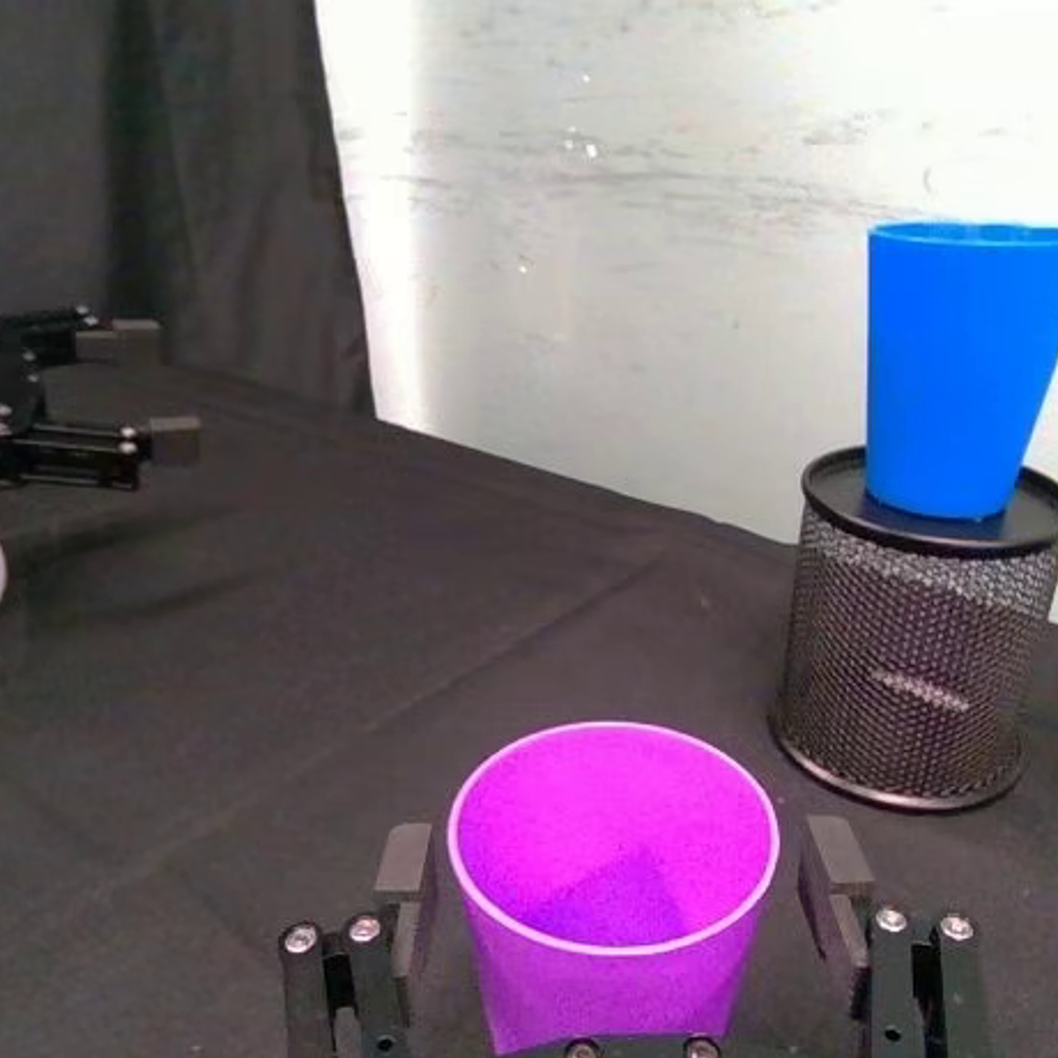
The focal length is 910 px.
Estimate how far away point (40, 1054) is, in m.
0.214
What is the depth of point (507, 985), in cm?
16.6
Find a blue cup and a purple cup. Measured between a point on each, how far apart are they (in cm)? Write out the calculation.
Blue cup: pixel (971, 297), depth ≈ 24.3 cm
Purple cup: pixel (612, 847), depth ≈ 21.1 cm
Offset in the image plane ≈ 17.0 cm
Depth offset = 24.3 − 21.1 = 3.2 cm
Total distance = √(offset in the image plane² + depth offset²) = √(17.0² + 3.2²) = 17.3 cm
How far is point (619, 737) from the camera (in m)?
0.201
